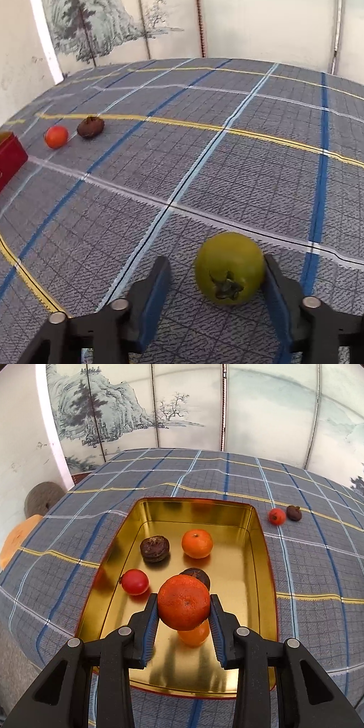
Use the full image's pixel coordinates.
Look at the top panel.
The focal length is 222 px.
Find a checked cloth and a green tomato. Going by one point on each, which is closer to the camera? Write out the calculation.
Checked cloth: pixel (287, 183), depth ≈ 17.0 cm
Green tomato: pixel (228, 268), depth ≈ 9.9 cm
Comparison: 9.9 < 17.0
Closer: green tomato
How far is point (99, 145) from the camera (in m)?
0.23
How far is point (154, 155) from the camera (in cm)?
20.5
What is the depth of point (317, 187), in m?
0.16
